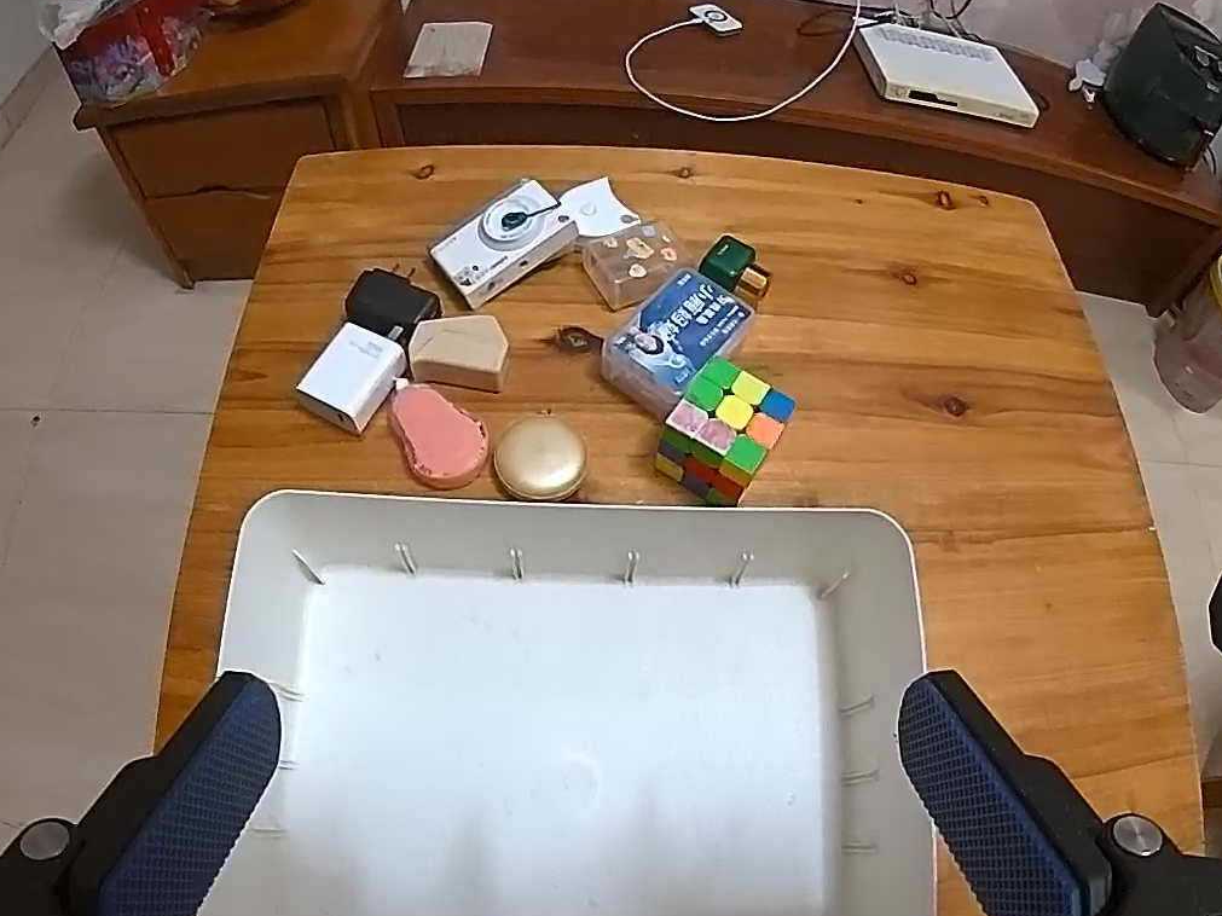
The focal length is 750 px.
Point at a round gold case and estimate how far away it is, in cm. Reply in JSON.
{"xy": [542, 457], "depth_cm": 40.9}
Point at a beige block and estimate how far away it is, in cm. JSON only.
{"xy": [463, 352], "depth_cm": 43.0}
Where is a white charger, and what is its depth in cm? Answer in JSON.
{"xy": [348, 378], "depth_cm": 41.8}
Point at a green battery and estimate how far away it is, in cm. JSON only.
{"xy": [735, 264], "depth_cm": 45.3}
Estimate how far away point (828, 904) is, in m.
0.32
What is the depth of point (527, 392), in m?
0.45
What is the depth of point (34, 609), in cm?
99.3
